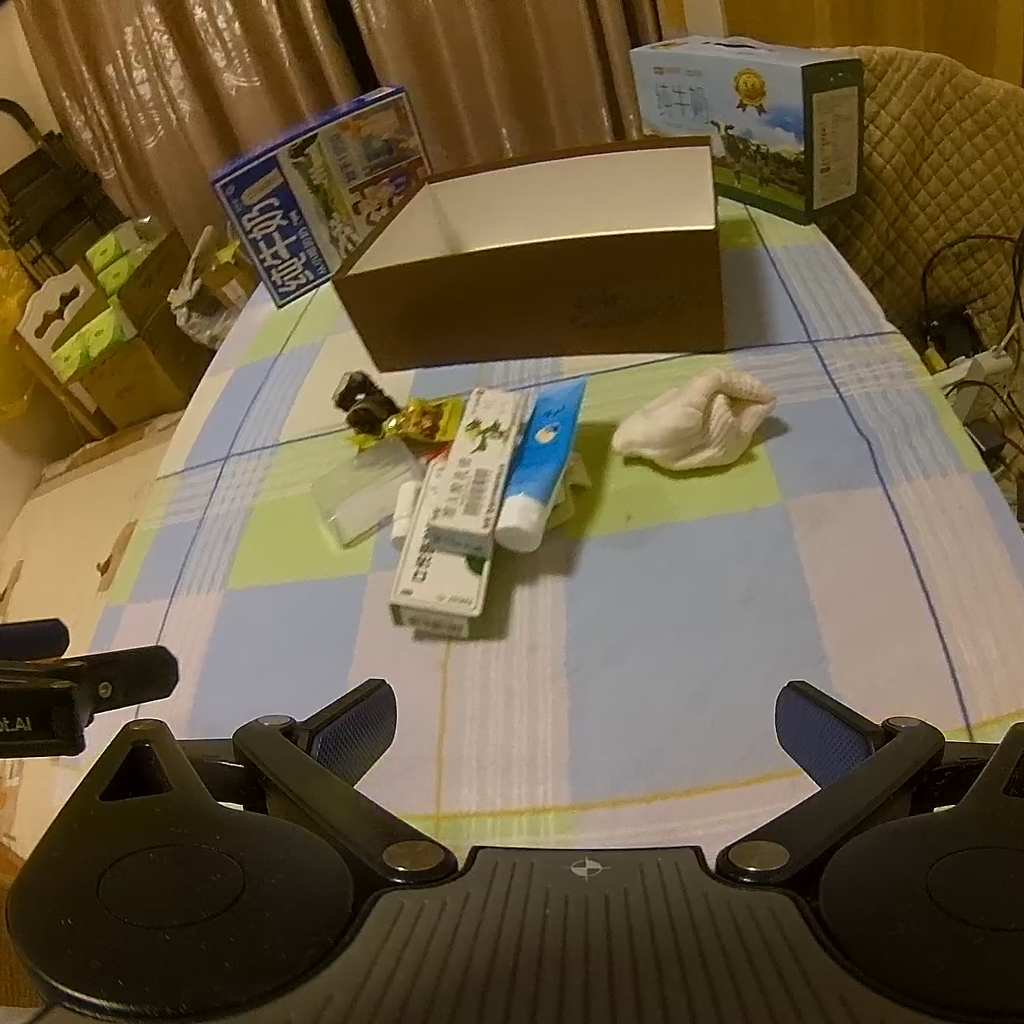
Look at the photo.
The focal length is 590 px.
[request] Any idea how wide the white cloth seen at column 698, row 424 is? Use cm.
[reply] 6.1 cm
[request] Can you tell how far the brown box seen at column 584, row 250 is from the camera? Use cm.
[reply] 41.1 cm
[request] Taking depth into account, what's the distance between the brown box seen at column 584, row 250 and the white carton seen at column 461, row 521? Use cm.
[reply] 23.3 cm
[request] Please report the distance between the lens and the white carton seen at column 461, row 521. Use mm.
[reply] 339 mm
